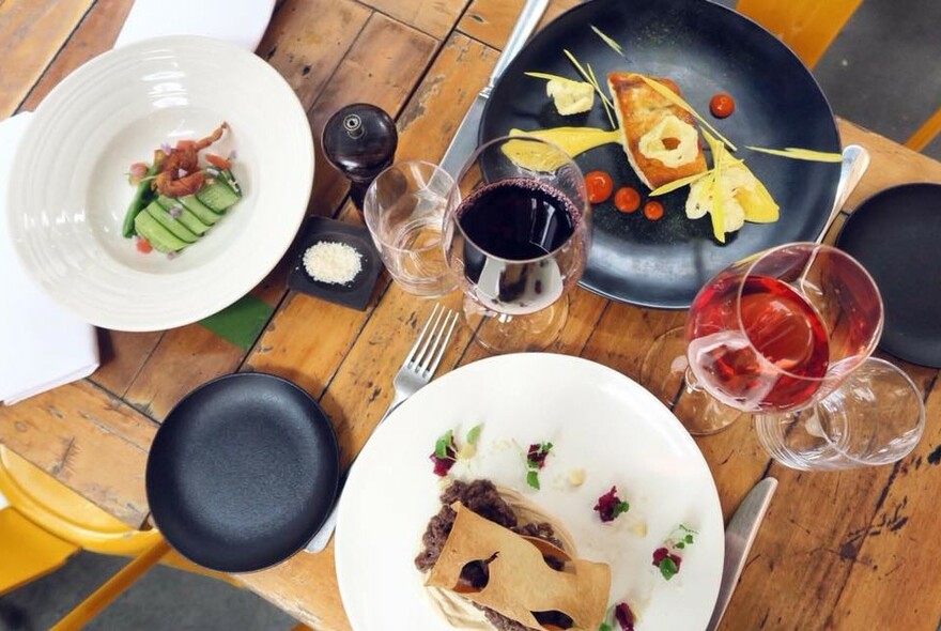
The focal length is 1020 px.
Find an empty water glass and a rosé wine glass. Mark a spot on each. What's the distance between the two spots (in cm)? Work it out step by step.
Empty water glass: pixel (849, 424), depth: about 74.6 cm
Rosé wine glass: pixel (768, 337), depth: about 66.2 cm
Gap across the image: about 10.6 cm
Depth gap = 74.6 - 66.2 = 8.4 cm
Total distance = sqrt(gap across the image^2 + depth gap^2) = sqrt(10.6^2 + 8.4^2) = 13.5 cm
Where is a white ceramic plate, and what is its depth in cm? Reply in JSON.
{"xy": [127, 134], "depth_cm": 78.8}
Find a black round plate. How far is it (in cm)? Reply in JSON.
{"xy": [243, 472], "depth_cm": 74.8}
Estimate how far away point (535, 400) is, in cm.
72.3
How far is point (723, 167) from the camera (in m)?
0.745
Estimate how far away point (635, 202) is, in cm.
75.0
